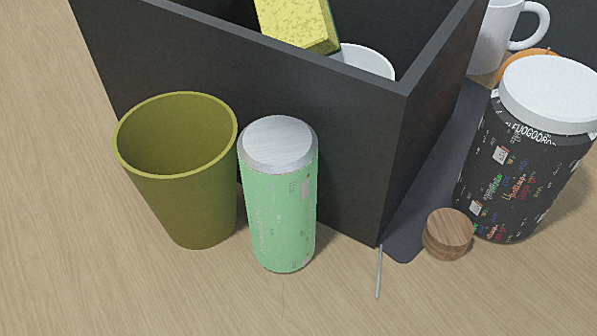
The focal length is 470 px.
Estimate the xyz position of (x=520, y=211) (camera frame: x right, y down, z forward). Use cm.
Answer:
(17.3, 3.4, 36.3)

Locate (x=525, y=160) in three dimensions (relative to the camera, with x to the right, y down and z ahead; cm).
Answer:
(15.8, -0.5, 32.5)

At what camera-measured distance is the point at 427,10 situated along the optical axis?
437mm

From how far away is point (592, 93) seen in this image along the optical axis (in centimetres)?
31.0

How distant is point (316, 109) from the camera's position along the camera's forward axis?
321 millimetres

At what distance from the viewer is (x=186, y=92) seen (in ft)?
1.21

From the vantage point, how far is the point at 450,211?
1.303 feet

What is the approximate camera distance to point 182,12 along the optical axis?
13.09 inches

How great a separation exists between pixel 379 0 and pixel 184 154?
23.9 cm

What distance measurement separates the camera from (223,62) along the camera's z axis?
341mm

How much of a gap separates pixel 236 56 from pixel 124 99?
0.18 m

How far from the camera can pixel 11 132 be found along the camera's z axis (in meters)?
0.50

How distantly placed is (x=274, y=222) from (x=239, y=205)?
0.11 m

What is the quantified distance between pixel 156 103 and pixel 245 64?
3.32 inches

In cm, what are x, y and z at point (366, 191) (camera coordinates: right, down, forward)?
(5.1, 1.8, 35.3)

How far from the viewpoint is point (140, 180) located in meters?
0.32
